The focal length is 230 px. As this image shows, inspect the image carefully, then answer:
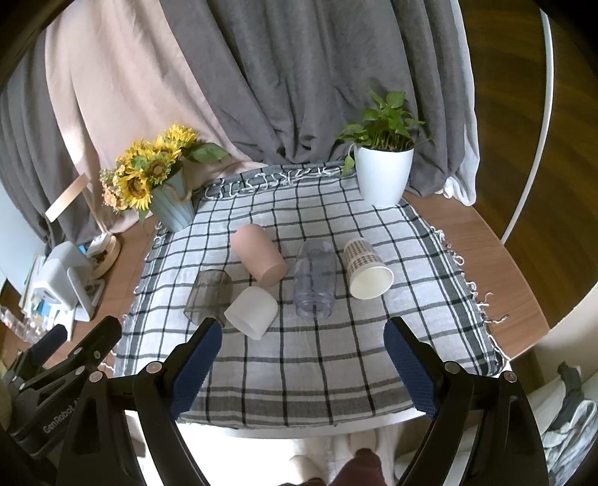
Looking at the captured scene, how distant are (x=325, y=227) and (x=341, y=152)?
263mm

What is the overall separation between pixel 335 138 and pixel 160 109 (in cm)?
48.5

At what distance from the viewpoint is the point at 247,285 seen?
1.373 ft

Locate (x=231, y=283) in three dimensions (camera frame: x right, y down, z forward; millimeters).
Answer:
(-136, 51, 423)

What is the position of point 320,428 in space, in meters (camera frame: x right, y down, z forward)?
(0.024, 0.238, 0.254)

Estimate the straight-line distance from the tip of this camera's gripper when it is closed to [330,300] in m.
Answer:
0.201

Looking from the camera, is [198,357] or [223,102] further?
[223,102]

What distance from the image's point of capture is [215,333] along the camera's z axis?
4.17 inches

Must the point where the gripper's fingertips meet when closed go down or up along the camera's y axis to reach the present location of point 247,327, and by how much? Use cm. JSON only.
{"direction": "down", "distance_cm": 6.3}

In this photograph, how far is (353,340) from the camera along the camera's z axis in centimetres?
32.2

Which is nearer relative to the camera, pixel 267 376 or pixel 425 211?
pixel 267 376

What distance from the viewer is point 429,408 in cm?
6.1

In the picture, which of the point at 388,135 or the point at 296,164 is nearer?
the point at 388,135

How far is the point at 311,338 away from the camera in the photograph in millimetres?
333

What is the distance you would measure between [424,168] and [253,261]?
0.474m

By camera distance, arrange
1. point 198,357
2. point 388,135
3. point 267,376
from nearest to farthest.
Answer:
point 198,357, point 267,376, point 388,135

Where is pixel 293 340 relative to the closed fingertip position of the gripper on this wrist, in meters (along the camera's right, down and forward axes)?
(-0.015, 0.091, 0.205)

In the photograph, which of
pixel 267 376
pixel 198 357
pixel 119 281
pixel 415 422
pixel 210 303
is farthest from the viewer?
pixel 415 422

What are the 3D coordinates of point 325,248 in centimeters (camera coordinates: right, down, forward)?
(4.2, -1.6, 42.1)

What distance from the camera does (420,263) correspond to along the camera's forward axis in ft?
1.298

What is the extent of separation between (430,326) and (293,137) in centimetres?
54.4

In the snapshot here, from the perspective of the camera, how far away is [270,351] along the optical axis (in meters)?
0.327

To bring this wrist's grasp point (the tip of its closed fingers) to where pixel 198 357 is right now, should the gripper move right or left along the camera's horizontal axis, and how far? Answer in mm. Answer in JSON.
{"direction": "left", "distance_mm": 46}

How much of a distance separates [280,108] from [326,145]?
0.507ft

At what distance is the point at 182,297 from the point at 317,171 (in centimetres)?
48.1

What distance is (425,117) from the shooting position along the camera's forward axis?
1.321 ft

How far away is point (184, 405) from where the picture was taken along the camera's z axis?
6.7 cm
